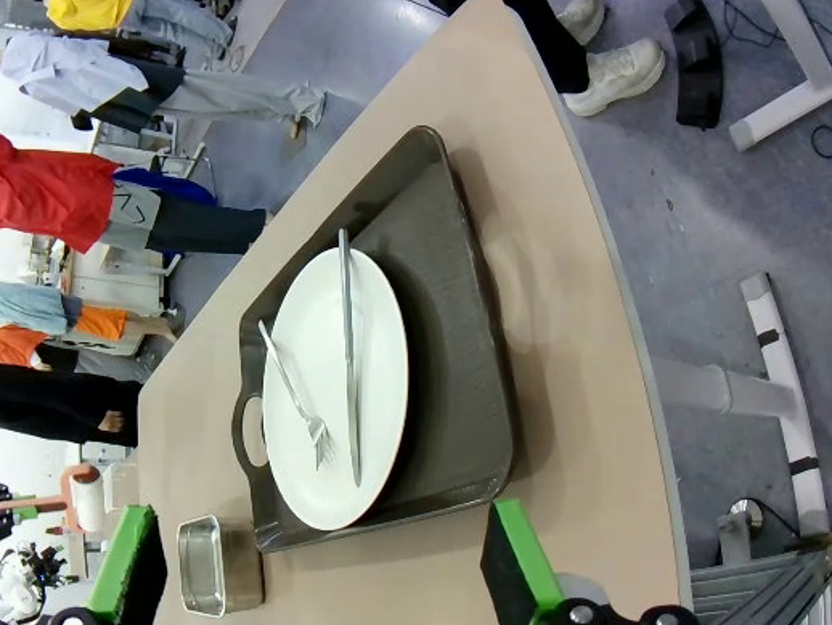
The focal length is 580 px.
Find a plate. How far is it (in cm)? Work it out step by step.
Location: (325, 498)
Edges: (335, 249), (335, 529)
Size in pixels = 529 − 249 = 280 px
Real size ≈ 25.3 cm
Depth = focal length × real size ÷ size in pixels = 580 × 25.3 ÷ 280 = 52.4 cm
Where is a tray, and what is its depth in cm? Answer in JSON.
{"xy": [403, 216], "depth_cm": 47.2}
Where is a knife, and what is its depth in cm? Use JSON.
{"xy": [342, 233], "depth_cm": 50.9}
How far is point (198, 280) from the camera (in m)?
3.875
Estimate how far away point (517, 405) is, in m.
0.366
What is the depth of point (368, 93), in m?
2.111
